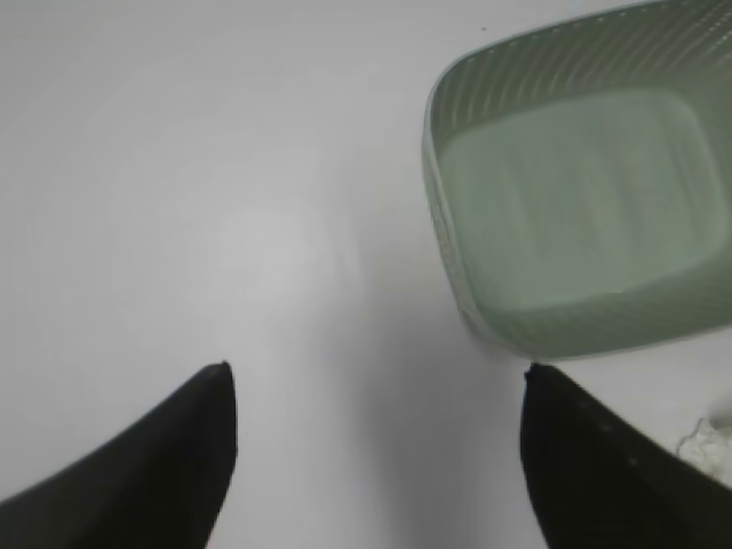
farther from viewpoint pixel x=621, y=80 vs pixel x=108, y=452: pixel x=621, y=80
line length pixel x=621, y=80 to pixel x=708, y=364: 175 mm
pixel x=655, y=264 depth: 333 mm
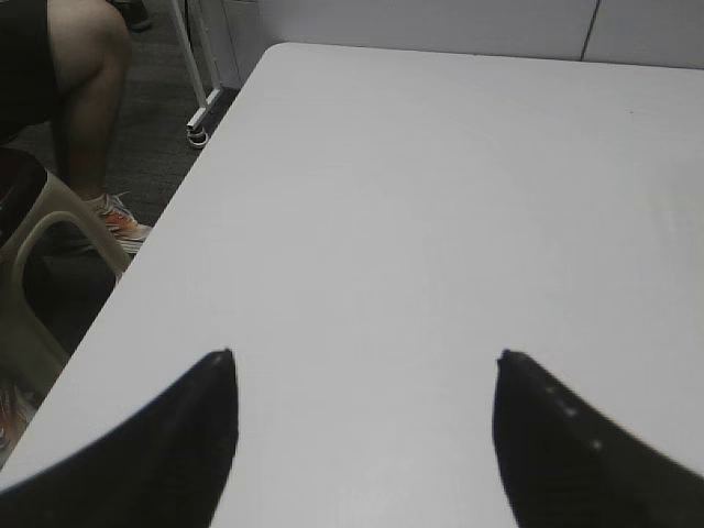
farther from viewpoint pixel x=678, y=360 vs pixel x=76, y=285: pixel x=76, y=285
line length pixel x=301, y=166 to pixel x=598, y=190: 281 mm
pixel x=598, y=190 depth: 501 mm
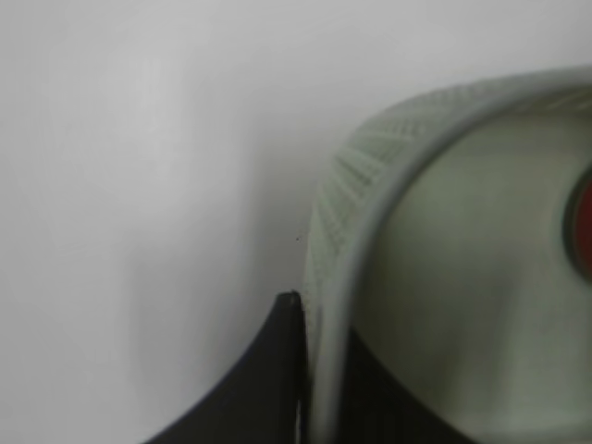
line length pixel x=370, y=87 to pixel x=561, y=66: 81 mm
pixel x=41, y=407 depth: 194 mm
